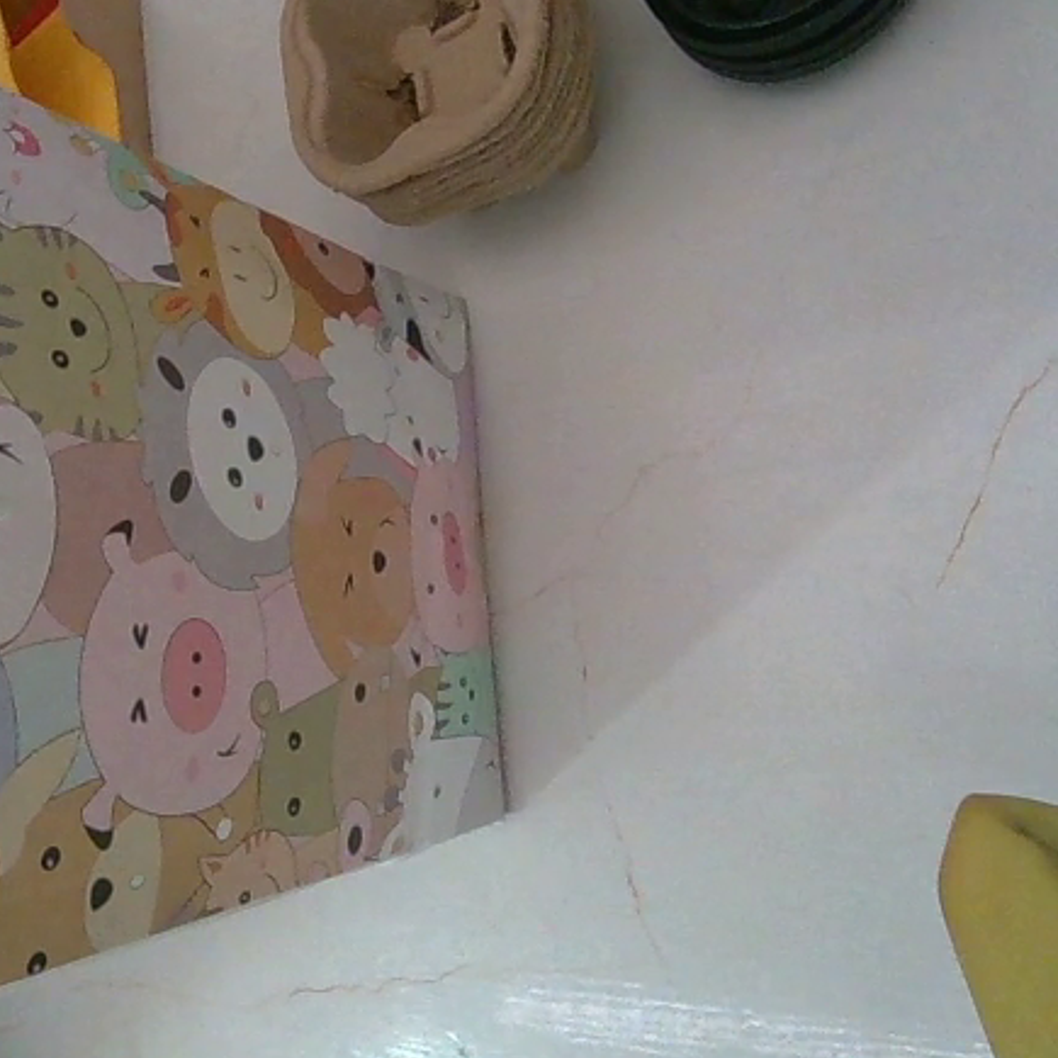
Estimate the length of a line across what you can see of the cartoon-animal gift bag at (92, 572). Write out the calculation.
Actual span ~ 18.2 cm
Edges: (92, 134), (92, 952)
Span in the image = 952 - 134 = 818 px
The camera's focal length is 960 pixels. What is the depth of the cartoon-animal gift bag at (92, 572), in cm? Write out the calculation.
Distance = focal length * actual span / span in the image = 960 * 18.2 / 818 = 21.4 cm
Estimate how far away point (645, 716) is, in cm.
33.7
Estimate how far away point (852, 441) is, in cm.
30.7
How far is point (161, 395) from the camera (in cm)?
22.4
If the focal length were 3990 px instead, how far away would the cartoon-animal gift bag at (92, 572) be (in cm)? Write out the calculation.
Distance = focal length * actual span / span in the image = 3990 * 18.2 / 818 = 88.8 cm
